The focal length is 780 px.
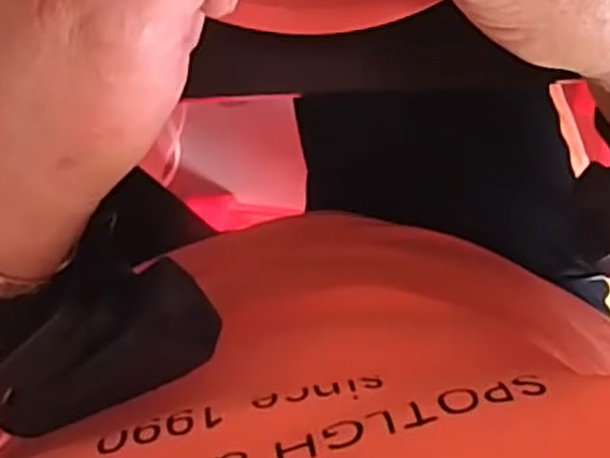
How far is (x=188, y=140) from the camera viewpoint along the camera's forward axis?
1031 mm

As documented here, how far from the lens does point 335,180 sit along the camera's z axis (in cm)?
45.8

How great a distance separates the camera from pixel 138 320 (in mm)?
239

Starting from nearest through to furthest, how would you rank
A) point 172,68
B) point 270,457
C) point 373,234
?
point 172,68 → point 270,457 → point 373,234

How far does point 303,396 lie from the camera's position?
0.802ft

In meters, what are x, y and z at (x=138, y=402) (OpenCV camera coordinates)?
(-0.049, 0.052, 0.254)

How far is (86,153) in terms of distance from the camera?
0.667 feet

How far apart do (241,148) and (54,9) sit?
33.79 inches

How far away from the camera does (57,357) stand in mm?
241

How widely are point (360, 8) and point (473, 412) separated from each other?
144 millimetres

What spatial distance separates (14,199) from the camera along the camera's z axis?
212 millimetres

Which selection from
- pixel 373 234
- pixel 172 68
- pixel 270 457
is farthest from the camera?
pixel 373 234

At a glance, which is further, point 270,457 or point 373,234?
point 373,234

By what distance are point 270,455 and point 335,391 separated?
31 millimetres

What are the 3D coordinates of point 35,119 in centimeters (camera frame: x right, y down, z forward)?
(-6.3, -2.7, 19.6)

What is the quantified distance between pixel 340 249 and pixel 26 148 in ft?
0.625

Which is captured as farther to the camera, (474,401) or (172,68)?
(474,401)

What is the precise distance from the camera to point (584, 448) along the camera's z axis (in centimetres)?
21.0

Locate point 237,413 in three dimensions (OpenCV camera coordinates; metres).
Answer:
(-0.018, 0.053, 0.242)

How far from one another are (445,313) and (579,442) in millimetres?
108

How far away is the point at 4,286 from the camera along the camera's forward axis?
8.96 inches

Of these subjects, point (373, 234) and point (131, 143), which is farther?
point (373, 234)

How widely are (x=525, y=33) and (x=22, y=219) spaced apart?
14.2cm
